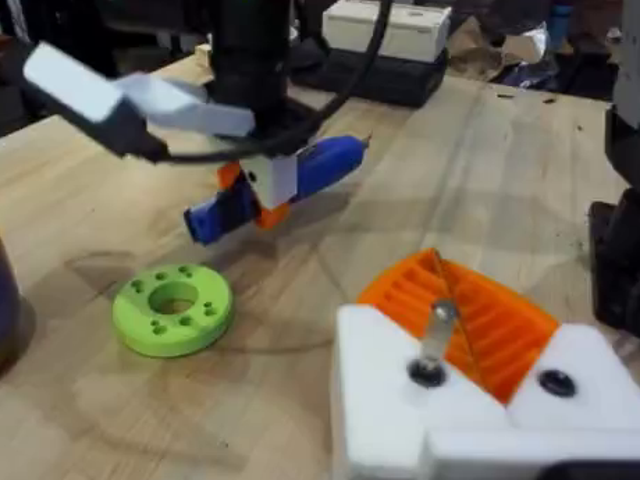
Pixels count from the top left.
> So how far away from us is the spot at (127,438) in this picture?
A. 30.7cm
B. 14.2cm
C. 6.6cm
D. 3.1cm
A. 30.7cm
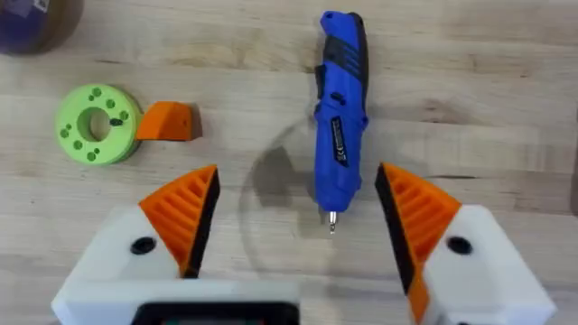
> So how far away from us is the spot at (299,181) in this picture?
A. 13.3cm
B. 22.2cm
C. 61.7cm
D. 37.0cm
D. 37.0cm
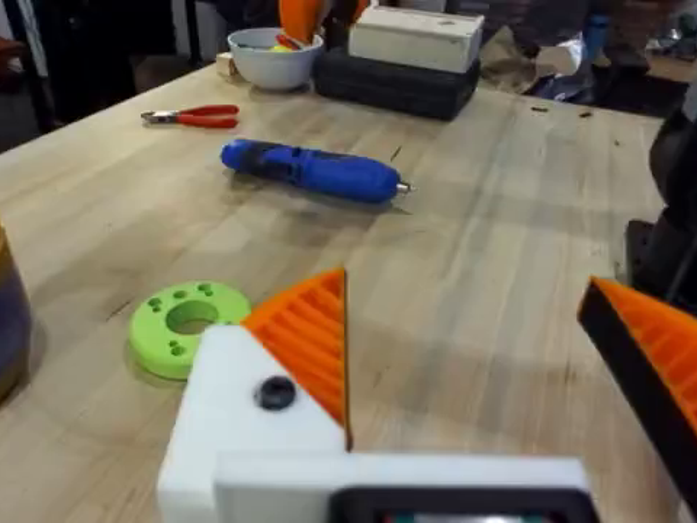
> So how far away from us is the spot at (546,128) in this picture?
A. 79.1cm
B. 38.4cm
A. 79.1cm
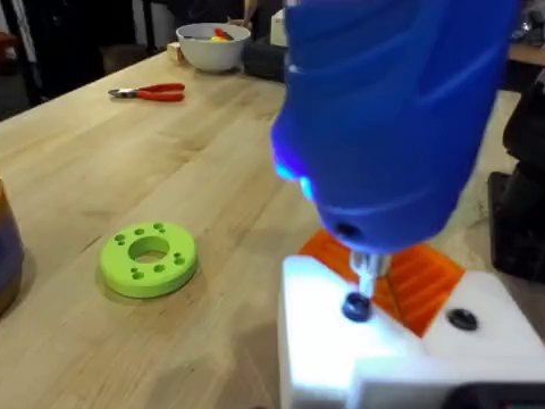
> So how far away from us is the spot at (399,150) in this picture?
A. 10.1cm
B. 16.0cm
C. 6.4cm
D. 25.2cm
A. 10.1cm
